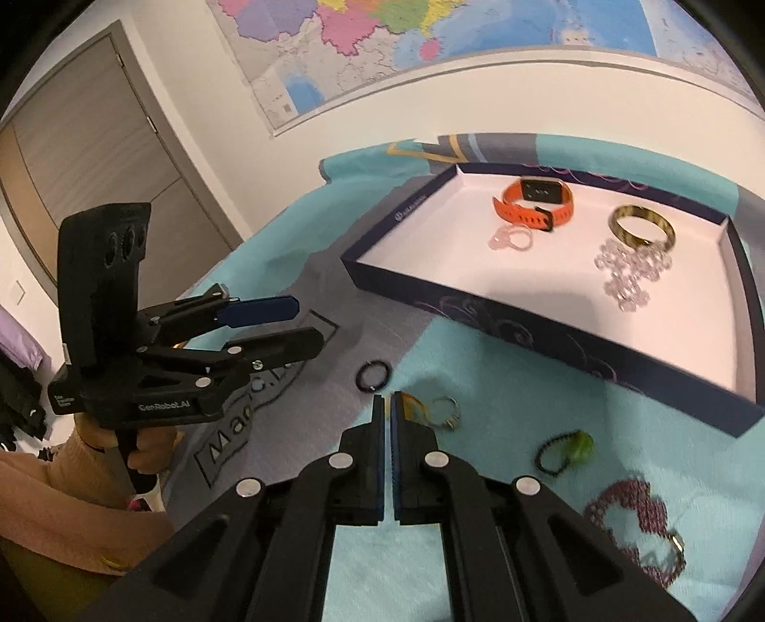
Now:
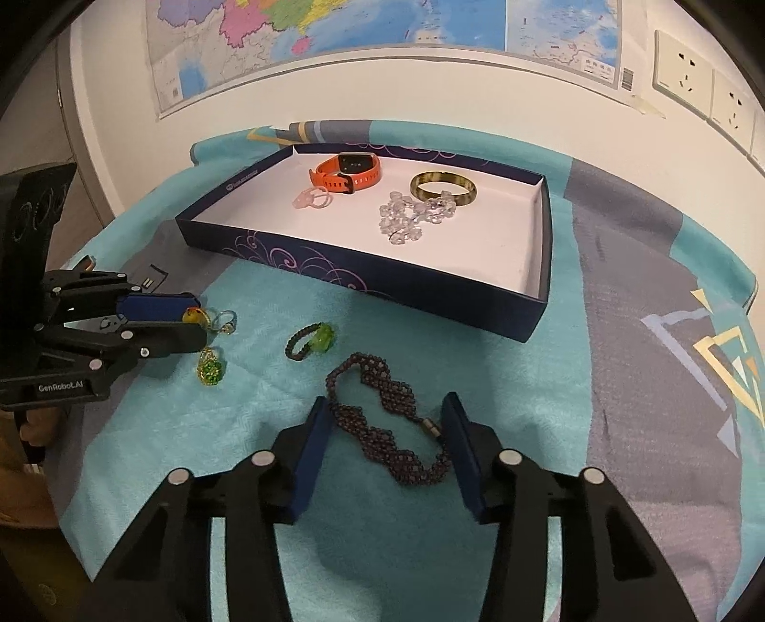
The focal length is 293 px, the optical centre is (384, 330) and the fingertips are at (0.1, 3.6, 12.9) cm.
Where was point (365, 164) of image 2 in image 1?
[552, 192]
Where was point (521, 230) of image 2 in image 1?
[720, 289]
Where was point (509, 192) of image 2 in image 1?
[695, 232]
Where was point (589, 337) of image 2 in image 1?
out of view
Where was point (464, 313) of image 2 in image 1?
[707, 414]
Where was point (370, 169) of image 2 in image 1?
[563, 200]
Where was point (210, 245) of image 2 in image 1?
[395, 294]
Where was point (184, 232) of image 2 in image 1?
[354, 274]
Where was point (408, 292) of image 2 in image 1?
[662, 388]
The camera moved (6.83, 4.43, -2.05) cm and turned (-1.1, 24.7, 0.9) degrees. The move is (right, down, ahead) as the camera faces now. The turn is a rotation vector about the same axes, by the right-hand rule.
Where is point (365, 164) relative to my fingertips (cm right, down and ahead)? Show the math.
Match in image 1: (552, 192)
Lens distortion: too large to triangulate
Estimated depth ≈ 27.2 cm
Right of the camera ≈ -2.0 cm
Down from the camera ≈ -17.4 cm
Offset = (right, down, depth) - fingertips = (-2.0, -17.4, 27.2) - (0.1, 3.6, 12.9) = (-2.1, -21.0, 14.3) cm
Would closing now pinch that exact spot? no
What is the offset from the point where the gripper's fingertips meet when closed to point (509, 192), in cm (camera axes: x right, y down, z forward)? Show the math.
Match in image 1: (695, 232)
Lens distortion: too large to triangulate
Estimated depth ≈ 24.7 cm
Right of the camera ≈ 12.4 cm
Down from the camera ≈ -13.6 cm
Offset = (right, down, depth) - fingertips = (12.4, -13.6, 24.7) - (0.1, 3.6, 12.9) = (12.3, -17.2, 11.8) cm
Would closing now pinch that exact spot? no
